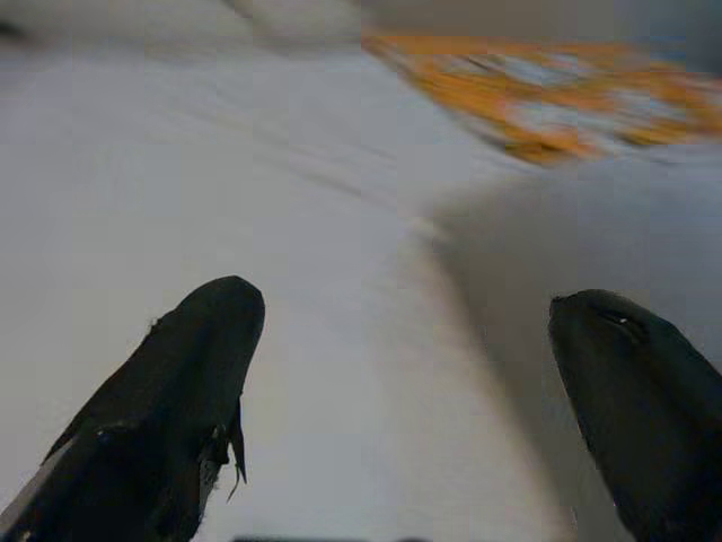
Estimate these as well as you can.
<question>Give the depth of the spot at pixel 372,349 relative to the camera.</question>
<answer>around 13.8 in</answer>
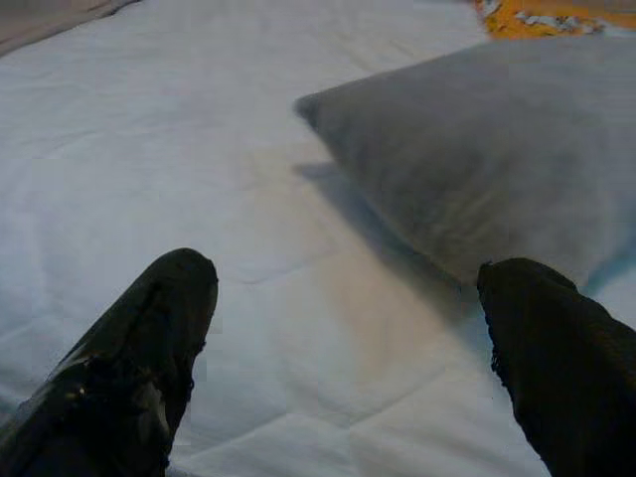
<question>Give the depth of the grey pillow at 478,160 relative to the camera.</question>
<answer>around 10.5 in</answer>
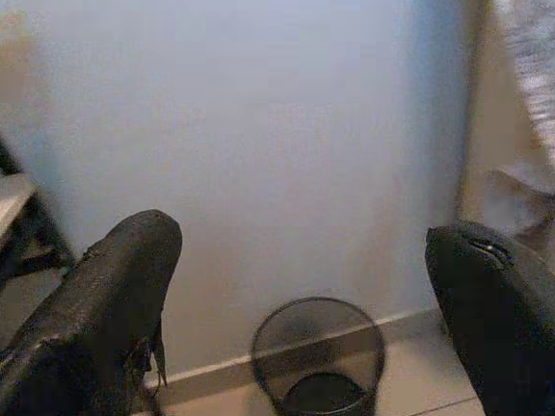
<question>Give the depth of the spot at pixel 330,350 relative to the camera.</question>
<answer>around 35.8 in</answer>
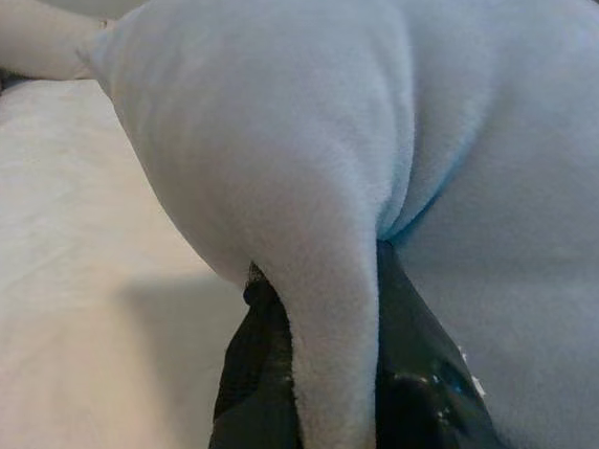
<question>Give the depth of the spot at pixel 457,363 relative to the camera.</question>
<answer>around 2.3 in</answer>
